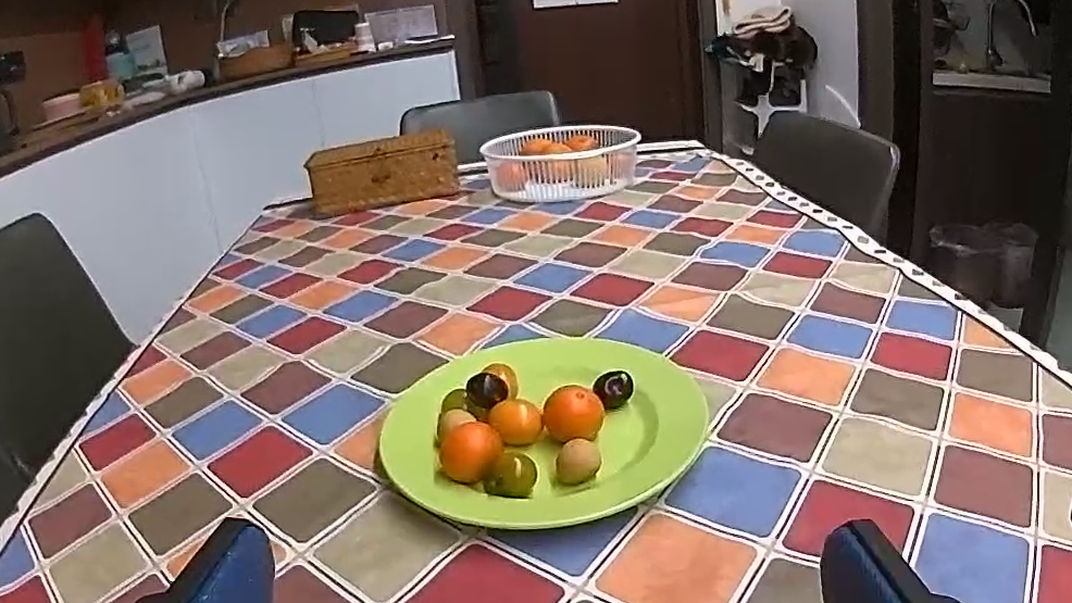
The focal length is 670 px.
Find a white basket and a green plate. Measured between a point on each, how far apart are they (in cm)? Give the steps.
White basket: at (560, 162), depth ≈ 96.0 cm
Green plate: at (663, 465), depth ≈ 39.6 cm
Gap in the image plane ≈ 33.6 cm
Depth gap = 96.0 - 39.6 = 56.4 cm
Distance = sqrt(gap in the image plane^2 + depth gap^2) = sqrt(33.6^2 + 56.4^2) = 65.6 cm
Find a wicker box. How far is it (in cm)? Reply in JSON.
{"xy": [383, 176], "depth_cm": 108.1}
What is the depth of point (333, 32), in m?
2.045
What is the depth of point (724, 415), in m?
0.463
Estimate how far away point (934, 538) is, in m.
0.326
